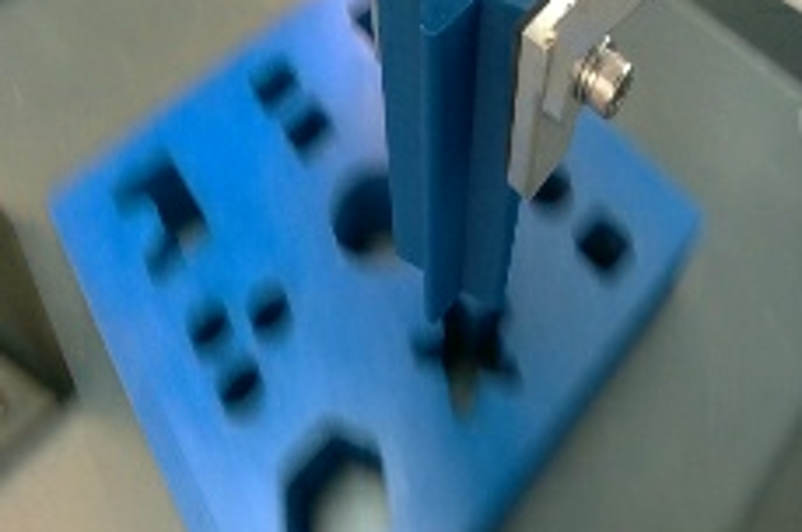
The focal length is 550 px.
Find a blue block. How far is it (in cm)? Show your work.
Pixel: (232, 257)
Endpoints: (103, 154), (535, 470)
Apparent span = √((535 - 103)² + (470 - 154)²) = 535 px
True span ≈ 24.1 cm
Depth = focal length × true span / apparent span = 550 × 24.1 / 535 = 24.8 cm
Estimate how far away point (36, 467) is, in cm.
26.5
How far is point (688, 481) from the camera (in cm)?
24.9
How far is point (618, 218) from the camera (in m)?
0.251
